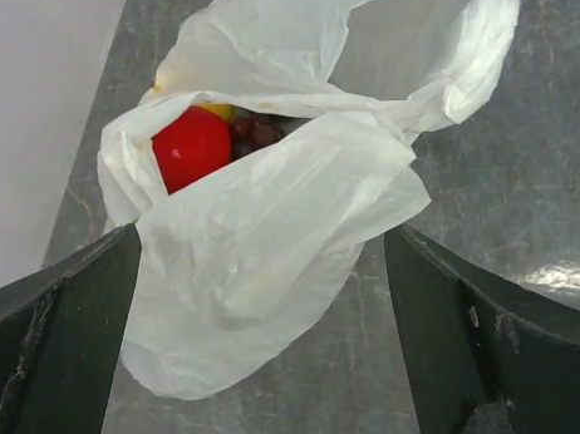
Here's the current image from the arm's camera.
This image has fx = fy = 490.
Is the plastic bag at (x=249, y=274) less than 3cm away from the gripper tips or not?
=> Yes.
